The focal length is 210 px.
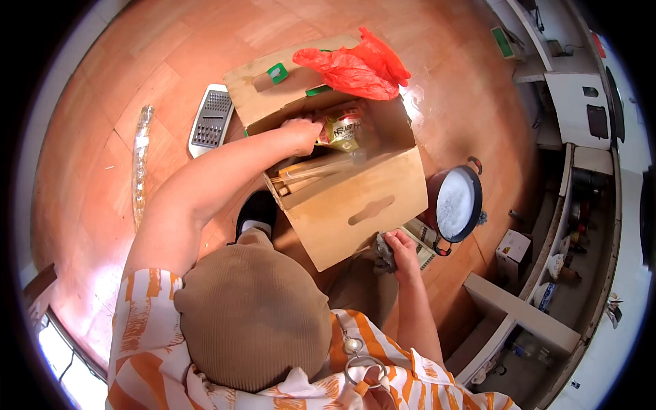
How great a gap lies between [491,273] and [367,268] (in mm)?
932

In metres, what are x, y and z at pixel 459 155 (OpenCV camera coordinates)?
(0.449, -0.234, 0.656)

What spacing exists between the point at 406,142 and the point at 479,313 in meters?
1.128

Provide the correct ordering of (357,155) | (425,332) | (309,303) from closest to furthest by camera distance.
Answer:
(309,303)
(425,332)
(357,155)

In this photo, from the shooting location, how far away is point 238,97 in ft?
1.008

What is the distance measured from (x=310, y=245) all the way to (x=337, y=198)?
0.337 ft

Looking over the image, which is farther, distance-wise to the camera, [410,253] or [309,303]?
[410,253]

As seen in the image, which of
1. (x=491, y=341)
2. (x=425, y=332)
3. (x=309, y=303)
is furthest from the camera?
(x=491, y=341)

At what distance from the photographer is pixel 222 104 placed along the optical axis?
392mm

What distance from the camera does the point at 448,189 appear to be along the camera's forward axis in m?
0.589

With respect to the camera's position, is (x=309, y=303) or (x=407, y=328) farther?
(x=407, y=328)

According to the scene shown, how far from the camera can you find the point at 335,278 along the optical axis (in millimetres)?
561

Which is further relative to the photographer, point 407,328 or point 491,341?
point 491,341

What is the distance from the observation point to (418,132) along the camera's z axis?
591 mm

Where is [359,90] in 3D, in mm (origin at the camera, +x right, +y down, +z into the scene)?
(37, -224, 317)

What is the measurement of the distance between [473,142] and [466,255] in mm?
486

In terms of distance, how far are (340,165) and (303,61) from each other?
0.260m

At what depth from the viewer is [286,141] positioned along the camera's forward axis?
29.5cm

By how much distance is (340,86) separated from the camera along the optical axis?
308 mm

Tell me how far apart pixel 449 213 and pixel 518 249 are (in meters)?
0.642

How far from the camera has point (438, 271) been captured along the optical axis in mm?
757

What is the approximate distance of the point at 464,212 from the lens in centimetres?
64.2

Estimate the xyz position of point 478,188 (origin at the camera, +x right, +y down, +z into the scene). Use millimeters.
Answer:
(493, -107, 613)
